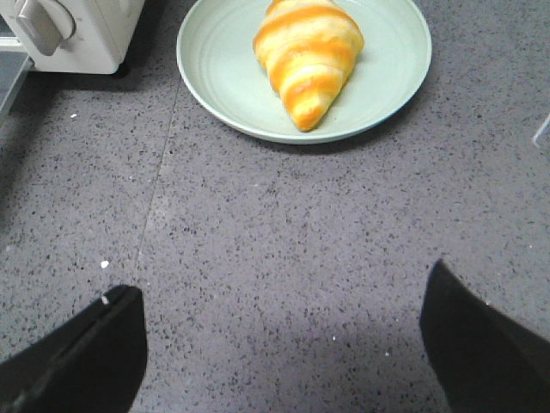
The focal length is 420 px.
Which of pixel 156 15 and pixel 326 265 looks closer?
pixel 326 265

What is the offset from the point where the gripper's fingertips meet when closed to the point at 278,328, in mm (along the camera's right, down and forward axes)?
(1, 47, 138)

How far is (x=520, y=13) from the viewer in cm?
37.7

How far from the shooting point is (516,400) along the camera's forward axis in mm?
73

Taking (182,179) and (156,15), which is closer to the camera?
(182,179)

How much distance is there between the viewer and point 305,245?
278 mm

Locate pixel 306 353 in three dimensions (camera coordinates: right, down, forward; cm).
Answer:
(2.0, 9.1, 24.7)

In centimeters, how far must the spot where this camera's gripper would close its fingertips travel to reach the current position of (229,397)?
14.8

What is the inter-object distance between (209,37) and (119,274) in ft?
0.689

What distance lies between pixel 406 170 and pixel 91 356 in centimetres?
25.8

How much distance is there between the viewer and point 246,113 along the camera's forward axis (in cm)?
32.9

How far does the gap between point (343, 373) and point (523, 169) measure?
18.9 cm

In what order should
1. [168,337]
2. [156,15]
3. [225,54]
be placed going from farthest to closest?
[156,15], [225,54], [168,337]

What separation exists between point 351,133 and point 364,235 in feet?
0.232

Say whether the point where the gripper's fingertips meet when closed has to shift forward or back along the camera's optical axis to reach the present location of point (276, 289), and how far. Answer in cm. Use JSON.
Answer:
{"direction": "forward", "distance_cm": 14.9}

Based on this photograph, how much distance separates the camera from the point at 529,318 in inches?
9.85

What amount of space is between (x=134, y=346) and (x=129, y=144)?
242mm

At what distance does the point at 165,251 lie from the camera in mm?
281

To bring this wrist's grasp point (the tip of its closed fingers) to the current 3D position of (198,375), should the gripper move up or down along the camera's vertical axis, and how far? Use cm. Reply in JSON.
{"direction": "down", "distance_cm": 7.0}

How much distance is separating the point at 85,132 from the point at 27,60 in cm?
6.4

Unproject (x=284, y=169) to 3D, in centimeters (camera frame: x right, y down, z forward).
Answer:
(0.9, -1.9, 30.9)

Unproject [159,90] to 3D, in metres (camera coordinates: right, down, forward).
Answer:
(-0.093, -0.087, 0.352)

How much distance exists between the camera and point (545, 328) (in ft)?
0.811

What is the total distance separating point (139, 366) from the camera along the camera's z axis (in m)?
0.112

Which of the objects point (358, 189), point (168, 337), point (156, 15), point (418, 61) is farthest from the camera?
point (156, 15)

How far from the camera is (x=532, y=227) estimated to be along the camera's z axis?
0.911ft

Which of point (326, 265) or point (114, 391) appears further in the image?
point (326, 265)
